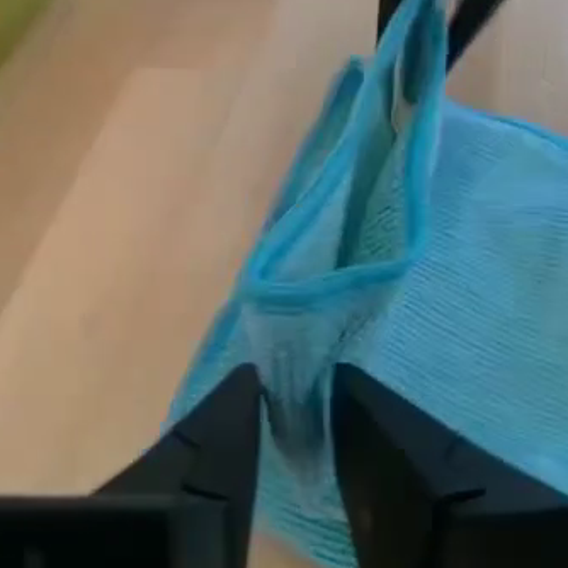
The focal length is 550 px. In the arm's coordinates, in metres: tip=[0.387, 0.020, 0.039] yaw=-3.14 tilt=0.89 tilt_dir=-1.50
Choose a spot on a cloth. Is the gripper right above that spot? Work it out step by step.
Cloth: at (538, 272)
Going straight down, the gripper lands at: (298, 454)
Gap right in the image: about 0.071 m
Gap up in the image: about 0.046 m
Image right, in the arm's axes = (cos(yaw), sin(yaw)) = (cos(-3.14), sin(-3.14)) = (-1.000, -0.002)
Image up, in the arm's axes = (-sin(yaw), cos(yaw)) = (0.002, -1.000)
Move = gap right * image right + gap up * image up = 0.071 * (-1.000, -0.002) + 0.046 * (0.002, -1.000) = (-0.071, -0.046) m
Target = tip + move = (0.387, 0.020) + (-0.071, -0.046) = (0.316, -0.026) m
Length of the move = sqrt((-0.071)^2 + (-0.046)^2) = 0.085 m
Lined up (within 0.02 m)? 0.085 >= 0.02, so no
